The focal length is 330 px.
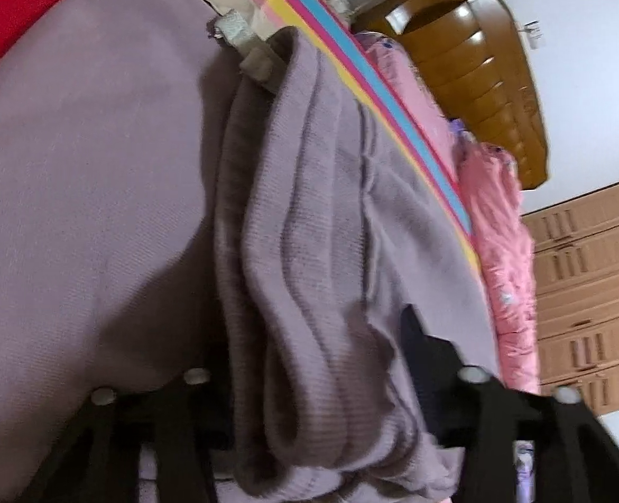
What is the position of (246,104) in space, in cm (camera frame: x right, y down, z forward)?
(-2.8, -6.1, 12.6)

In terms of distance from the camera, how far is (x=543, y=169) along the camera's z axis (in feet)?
6.37

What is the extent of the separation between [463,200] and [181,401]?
1342 mm

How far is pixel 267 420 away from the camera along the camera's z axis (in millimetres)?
83

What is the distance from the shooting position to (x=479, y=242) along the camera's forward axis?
1143mm

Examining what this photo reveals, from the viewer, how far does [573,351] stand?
6.526 ft

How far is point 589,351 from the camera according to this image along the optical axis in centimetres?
188.9

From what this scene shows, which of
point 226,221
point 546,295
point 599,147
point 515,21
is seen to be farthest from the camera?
point 546,295

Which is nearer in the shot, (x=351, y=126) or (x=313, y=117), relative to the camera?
(x=313, y=117)

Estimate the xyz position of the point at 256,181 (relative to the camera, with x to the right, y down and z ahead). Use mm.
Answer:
(-18, -23, 104)

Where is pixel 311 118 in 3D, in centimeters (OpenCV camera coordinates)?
(0.0, -5.3, 12.3)

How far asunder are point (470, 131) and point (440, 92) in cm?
35.2

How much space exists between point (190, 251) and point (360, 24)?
1.50m

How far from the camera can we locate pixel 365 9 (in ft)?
3.97

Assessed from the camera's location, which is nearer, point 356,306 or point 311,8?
point 356,306

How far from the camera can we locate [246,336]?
0.305 ft

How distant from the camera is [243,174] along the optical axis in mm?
115

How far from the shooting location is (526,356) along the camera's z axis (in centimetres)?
106.5

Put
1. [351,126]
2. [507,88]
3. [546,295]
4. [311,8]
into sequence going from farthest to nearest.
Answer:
[546,295] > [507,88] > [311,8] > [351,126]

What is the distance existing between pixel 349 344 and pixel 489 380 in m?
0.04

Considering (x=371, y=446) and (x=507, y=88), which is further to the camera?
(x=507, y=88)

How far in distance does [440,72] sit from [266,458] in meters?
1.67

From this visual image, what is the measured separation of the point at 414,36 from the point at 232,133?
4.820 ft
